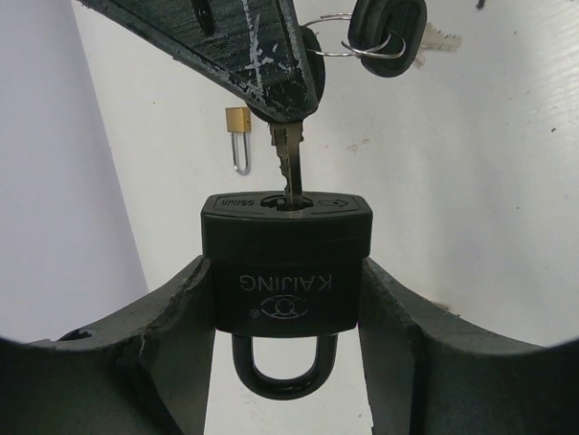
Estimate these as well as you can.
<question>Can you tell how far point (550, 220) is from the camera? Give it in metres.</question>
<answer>Depth: 0.232 metres.</answer>
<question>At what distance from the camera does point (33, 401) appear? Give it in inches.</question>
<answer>The depth is 1.8 inches.</answer>
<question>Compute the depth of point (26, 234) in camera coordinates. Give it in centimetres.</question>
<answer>It's roughly 58.6 centimetres from the lens.</answer>
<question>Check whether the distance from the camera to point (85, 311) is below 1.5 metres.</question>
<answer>yes</answer>
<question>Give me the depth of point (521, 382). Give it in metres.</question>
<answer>Point (521, 382) sits about 0.046 metres away.</answer>
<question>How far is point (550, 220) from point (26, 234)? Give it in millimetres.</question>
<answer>679 millimetres</answer>
